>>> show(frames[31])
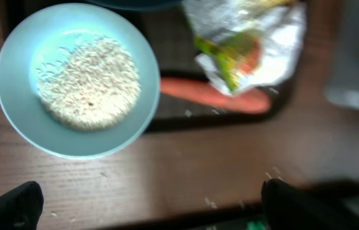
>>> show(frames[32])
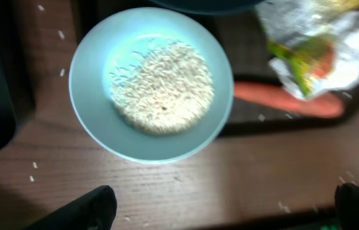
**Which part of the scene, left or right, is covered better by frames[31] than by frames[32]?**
right

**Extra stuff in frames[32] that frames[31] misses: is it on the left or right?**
left

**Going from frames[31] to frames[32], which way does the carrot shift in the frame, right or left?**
right

